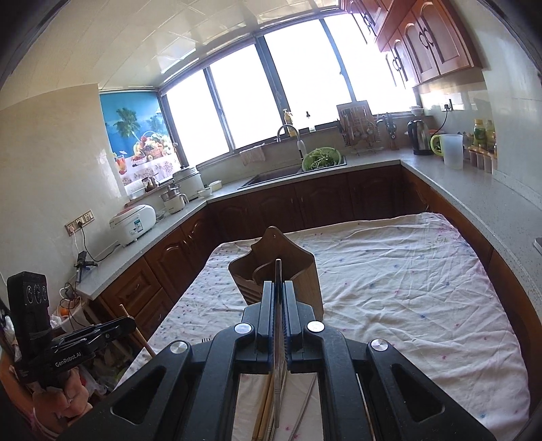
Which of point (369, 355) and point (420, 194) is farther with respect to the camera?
point (420, 194)

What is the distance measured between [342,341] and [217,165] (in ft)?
7.189

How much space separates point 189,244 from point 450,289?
1.427m

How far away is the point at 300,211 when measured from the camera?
55.52 inches

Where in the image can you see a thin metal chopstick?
(278, 271)

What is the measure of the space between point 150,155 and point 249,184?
47.05 inches

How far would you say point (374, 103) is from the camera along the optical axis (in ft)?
4.812

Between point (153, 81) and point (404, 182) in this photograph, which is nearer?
point (404, 182)

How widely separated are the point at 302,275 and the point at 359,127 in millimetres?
1465

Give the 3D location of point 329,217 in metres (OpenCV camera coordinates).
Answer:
(0.366, -0.104, 1.373)

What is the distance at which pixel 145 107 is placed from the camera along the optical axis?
168.6 centimetres

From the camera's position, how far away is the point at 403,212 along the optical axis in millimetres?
1182

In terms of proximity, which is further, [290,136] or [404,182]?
[290,136]

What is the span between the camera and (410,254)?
0.427 metres

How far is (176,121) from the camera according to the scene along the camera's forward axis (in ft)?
6.801

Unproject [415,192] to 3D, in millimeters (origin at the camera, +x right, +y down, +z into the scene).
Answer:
(725, -210, 891)

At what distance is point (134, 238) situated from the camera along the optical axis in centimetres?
117.5

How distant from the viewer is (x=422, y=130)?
3.097ft

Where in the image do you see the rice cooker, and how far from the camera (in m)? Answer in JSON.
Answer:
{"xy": [134, 224], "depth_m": 1.161}
